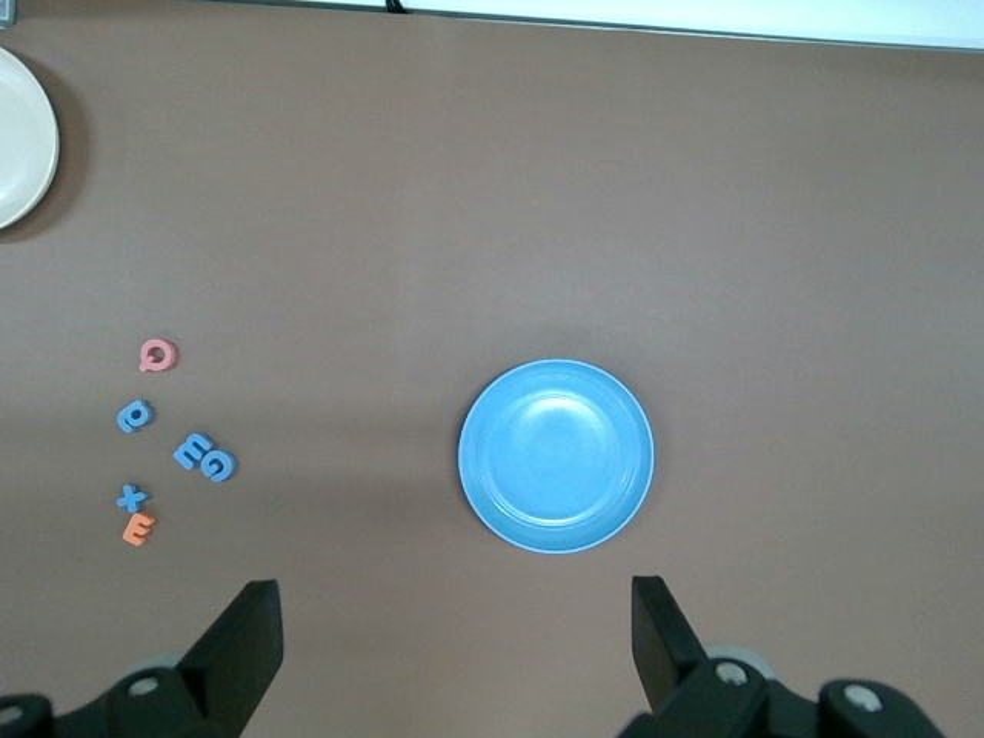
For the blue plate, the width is 20 centimeters.
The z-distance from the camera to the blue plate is 62 centimeters.
